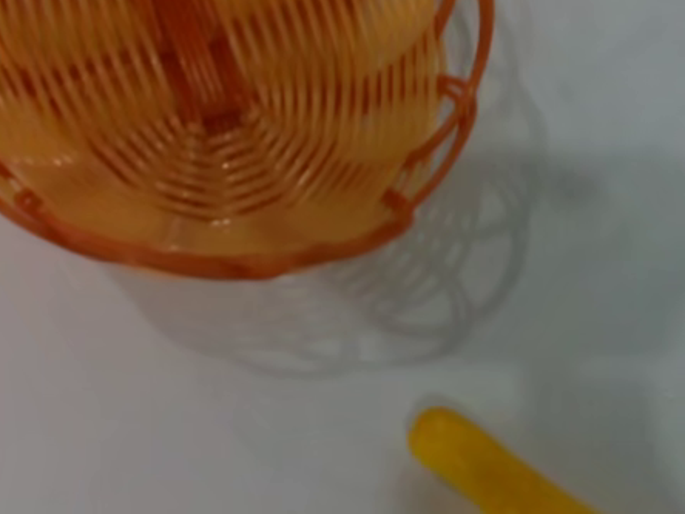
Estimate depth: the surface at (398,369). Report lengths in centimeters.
21.5 cm

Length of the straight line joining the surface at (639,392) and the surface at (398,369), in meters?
0.057 m

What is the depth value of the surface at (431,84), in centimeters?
20.1 cm

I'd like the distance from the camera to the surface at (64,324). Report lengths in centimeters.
21.3 cm

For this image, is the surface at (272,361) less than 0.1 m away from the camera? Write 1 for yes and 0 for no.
0

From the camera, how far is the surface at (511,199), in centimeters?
23.0 cm

